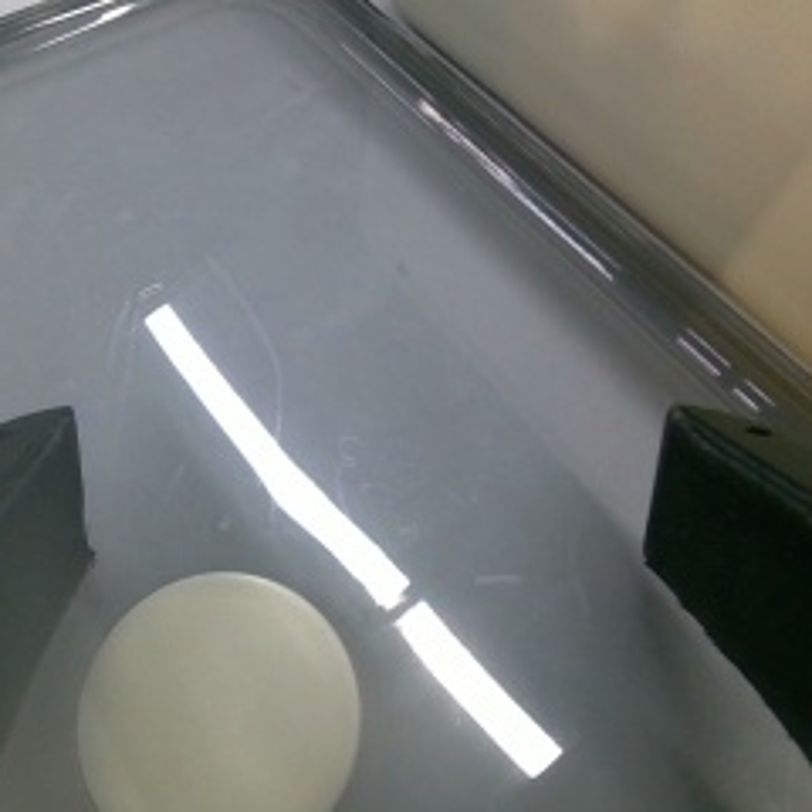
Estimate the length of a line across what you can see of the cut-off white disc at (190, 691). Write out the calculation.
Actual span ≈ 3.6 cm
Edge pixels: (82, 691), (356, 691)
Span in pixels = 356 - 82 = 274 px
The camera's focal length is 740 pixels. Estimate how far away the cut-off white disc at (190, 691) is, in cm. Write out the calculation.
Depth = focal length × actual span / span in pixels = 740 × 3.6 / 274 = 9.7 cm
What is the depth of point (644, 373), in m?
0.122
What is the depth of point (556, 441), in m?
0.116
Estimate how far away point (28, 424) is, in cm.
8.3
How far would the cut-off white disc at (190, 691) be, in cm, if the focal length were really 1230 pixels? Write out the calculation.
Depth = focal length × actual span / span in pixels = 1230 × 3.6 / 274 = 16.2 cm
